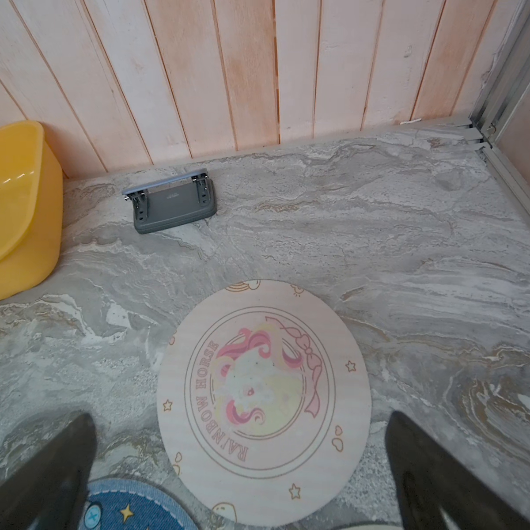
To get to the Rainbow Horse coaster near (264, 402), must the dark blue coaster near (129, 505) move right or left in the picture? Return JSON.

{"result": "right"}

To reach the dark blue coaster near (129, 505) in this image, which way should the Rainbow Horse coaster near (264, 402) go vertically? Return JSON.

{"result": "down"}

